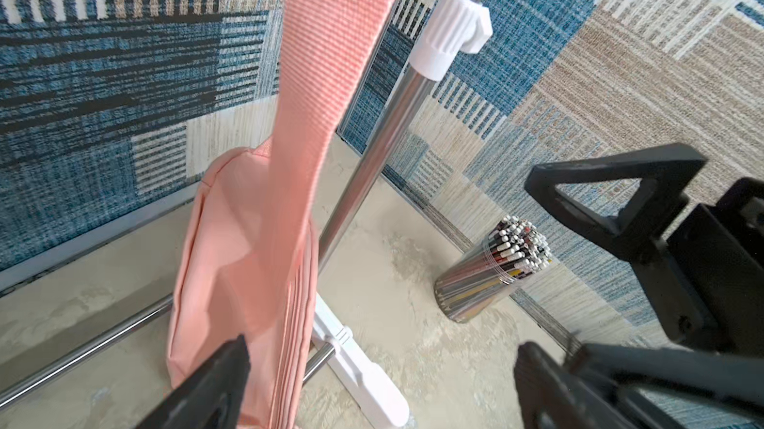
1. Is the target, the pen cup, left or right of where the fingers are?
Right.
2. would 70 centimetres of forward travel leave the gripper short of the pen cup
No.
